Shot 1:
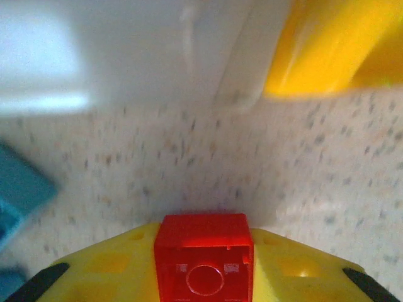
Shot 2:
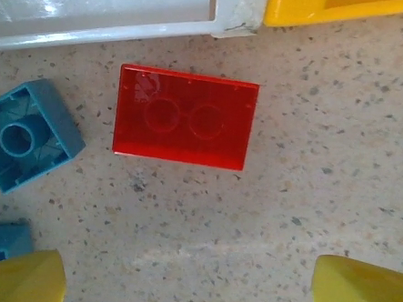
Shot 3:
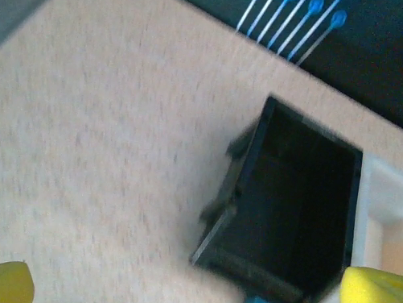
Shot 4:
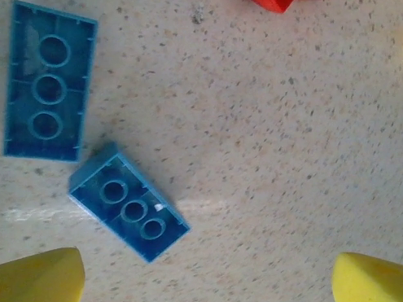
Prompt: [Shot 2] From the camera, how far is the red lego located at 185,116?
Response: Approx. 12.5 centimeters

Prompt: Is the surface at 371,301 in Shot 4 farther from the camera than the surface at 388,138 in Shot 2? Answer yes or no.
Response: No

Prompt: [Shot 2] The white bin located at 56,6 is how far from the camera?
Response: Approx. 9.7 centimeters

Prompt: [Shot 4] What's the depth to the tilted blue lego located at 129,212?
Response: Approx. 17.1 centimeters

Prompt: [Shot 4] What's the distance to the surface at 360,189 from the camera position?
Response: Approx. 25.5 centimeters

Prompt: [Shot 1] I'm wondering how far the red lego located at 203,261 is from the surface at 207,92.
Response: Approx. 5.6 centimeters

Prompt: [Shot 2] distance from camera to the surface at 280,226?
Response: Approx. 16.2 centimeters

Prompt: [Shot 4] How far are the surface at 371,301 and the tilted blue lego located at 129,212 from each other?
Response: Approx. 12.6 centimeters

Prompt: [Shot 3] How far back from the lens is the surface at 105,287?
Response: Approx. 25.9 centimeters

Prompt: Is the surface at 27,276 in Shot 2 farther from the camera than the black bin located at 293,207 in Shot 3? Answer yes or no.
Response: No

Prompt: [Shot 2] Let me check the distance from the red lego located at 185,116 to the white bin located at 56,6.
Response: Approx. 5.3 centimeters

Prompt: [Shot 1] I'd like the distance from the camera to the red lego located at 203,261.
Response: Approx. 7.8 centimeters

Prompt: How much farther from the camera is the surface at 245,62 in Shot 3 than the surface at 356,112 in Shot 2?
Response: 31.1 centimeters

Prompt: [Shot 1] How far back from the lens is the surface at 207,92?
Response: Approx. 8.6 centimeters

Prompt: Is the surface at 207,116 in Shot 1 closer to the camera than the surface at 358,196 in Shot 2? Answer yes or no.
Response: Yes

